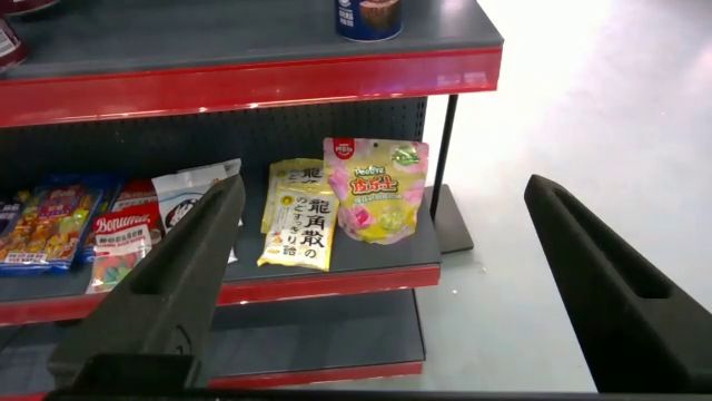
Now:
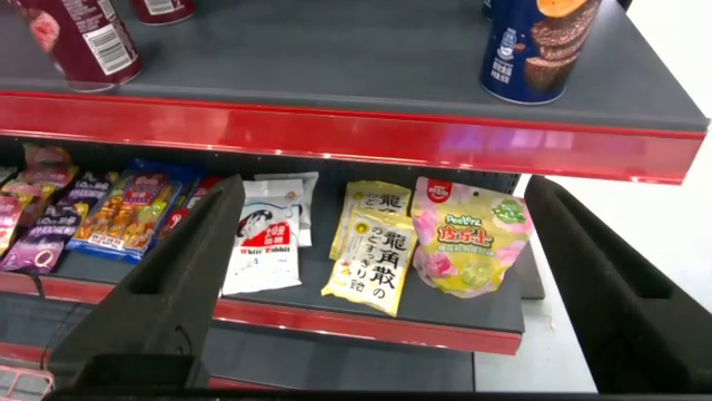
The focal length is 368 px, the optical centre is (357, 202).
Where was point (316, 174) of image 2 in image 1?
[238, 160]
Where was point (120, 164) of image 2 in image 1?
[29, 183]
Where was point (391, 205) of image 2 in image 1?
[312, 176]
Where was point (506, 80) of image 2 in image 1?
[351, 24]
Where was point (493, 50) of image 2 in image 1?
[336, 2]
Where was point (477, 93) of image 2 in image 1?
[333, 38]
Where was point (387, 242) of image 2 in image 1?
[312, 208]
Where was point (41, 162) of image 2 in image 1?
out of view
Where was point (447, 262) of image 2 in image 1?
[365, 213]
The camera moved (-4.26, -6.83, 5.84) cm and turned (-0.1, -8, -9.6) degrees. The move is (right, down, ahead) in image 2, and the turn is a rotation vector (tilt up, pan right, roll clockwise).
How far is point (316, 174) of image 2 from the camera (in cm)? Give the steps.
In image 1: (238, 160)
Lens distortion: small
Without the rotation = (238, 160) rotated by (0.1, 8, 9.6) degrees = (301, 146)
Parallax in y = 146 − 174 = -28 px
Pixels from centre = 146 − 202 = -56 px
Depth = (focal length × move down − pixels from centre × move ahead) ÷ parallax = (368 × (-6.83) − (-56) × 5.84) ÷ (-28) = (-2513.44 − (-327.04)) ÷ (-28) = -2186.4 ÷ (-28) = 78.1 cm
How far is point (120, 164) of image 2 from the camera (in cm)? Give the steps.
In image 1: (29, 183)
Lens distortion: small
Without the rotation = (29, 183) rotated by (0.1, 8, 9.6) degrees = (118, 139)
Parallax in y = 139 − 164 = -25 px
Pixels from centre = 139 − 202 = -63 px
Depth = (focal length × move down − pixels from centre × move ahead) ÷ parallax = (368 × (-6.83) − (-63) × 5.84) ÷ (-25) = (-2513.44 − (-367.92)) ÷ (-25) = -2145.52 ÷ (-25) = 85.8 cm
